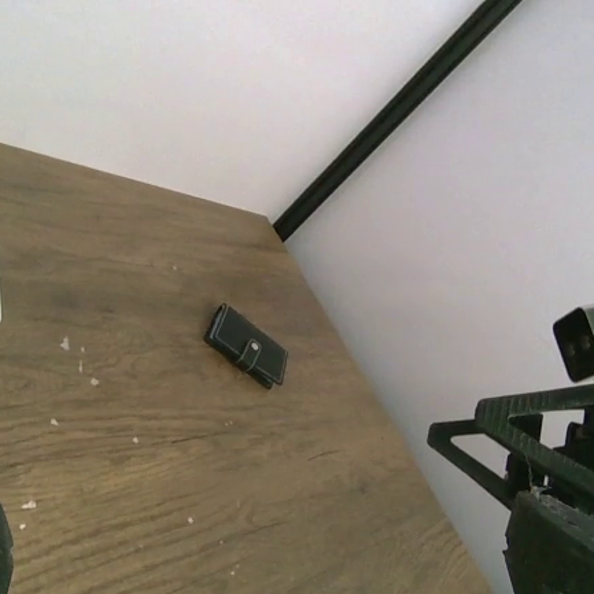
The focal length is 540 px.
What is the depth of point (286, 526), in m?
0.543
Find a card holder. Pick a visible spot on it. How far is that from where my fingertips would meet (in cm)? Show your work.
Where the fingertips would meet: at (258, 529), depth ~ 9.5 cm
Card holder: at (254, 353), depth ~ 65.4 cm
Ahead = object depth - fingertip depth = 65.4 - 9.5 = 55.9 cm
Right of the fingertips ~ -0.2 cm
Down from the fingertips ~ -1.1 cm
Total distance = sqrt(ahead**2 + right**2 + down**2) = sqrt(55.9**2 + (-0.2)**2 + (-1.1)**2) = 55.9 cm
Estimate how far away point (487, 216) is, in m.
0.790
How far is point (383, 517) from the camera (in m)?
0.659
